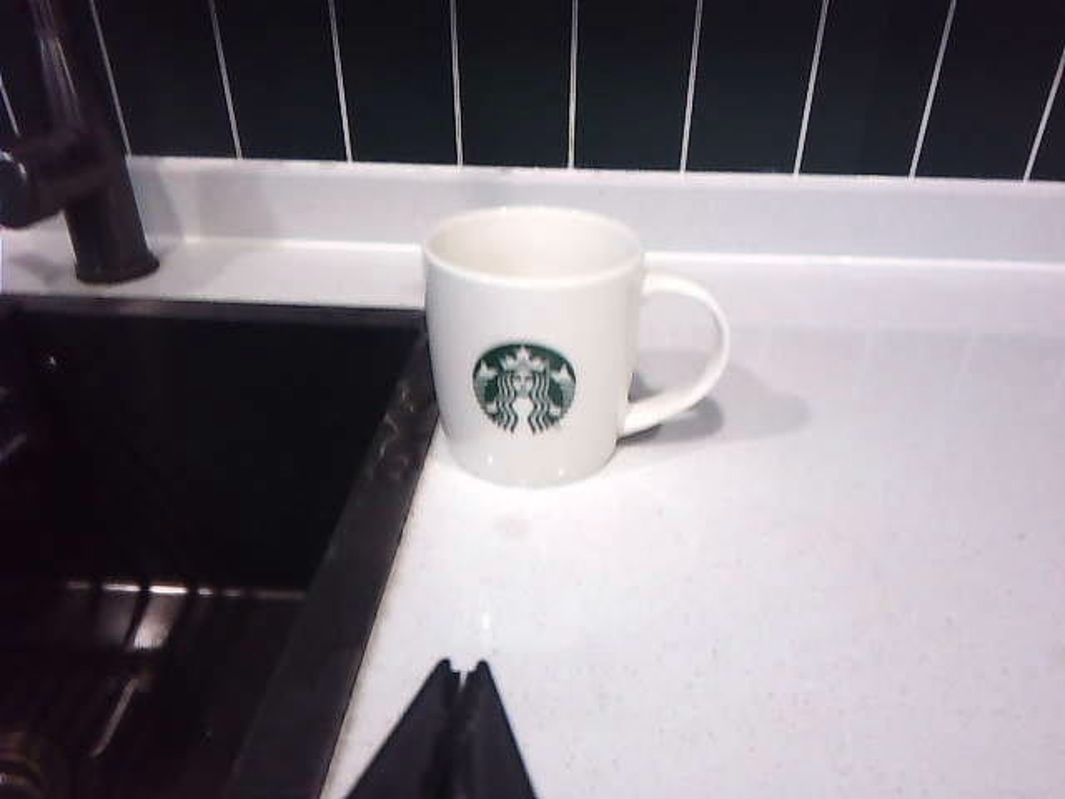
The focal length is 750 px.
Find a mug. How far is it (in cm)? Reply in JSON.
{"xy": [536, 343], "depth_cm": 26.5}
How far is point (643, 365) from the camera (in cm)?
40.2
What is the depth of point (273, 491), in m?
0.483
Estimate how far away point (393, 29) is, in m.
0.483
